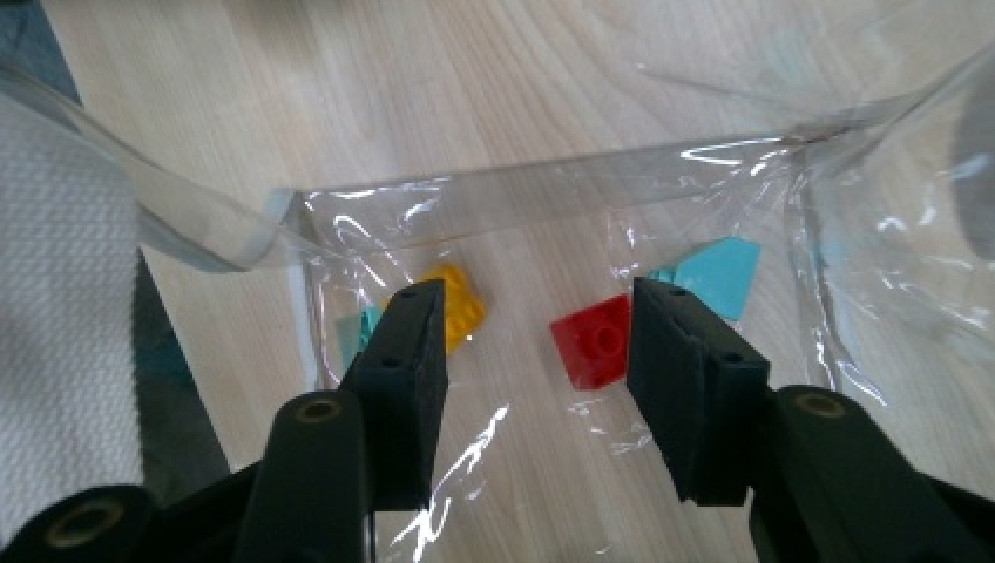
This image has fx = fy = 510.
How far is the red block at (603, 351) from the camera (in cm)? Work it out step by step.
Physical size ≈ 3.1 cm
Edges: (586, 308), (614, 378)
Size in pixels = √((614 - 586)² + (378 - 308)²) = 75 px
Distance = focal length · physical size / size in pixels = 510 · 3.1 / 75 = 21.1 cm
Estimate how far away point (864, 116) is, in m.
0.22
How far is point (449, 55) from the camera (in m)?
0.23
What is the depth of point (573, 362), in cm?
21.5
